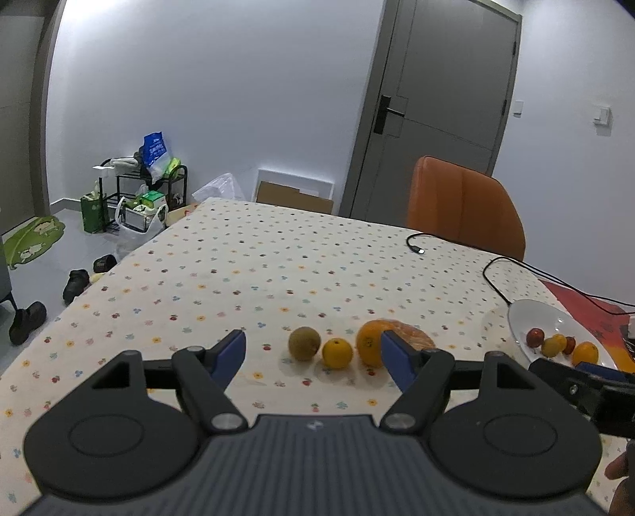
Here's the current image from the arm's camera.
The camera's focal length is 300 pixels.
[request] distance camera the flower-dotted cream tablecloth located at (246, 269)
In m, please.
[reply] About 0.340 metres from the camera.
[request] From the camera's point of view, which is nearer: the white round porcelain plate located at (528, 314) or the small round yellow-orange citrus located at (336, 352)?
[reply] The small round yellow-orange citrus is nearer the lens.
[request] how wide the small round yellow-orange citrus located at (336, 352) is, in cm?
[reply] It measures about 2.5 centimetres.
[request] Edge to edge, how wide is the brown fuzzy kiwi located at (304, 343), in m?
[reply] About 0.026 metres across.
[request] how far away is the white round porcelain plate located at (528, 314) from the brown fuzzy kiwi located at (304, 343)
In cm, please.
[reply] Just about 30.6 centimetres.
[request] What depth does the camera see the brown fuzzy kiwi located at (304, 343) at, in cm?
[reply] The camera is 22.7 centimetres from the brown fuzzy kiwi located at (304, 343).
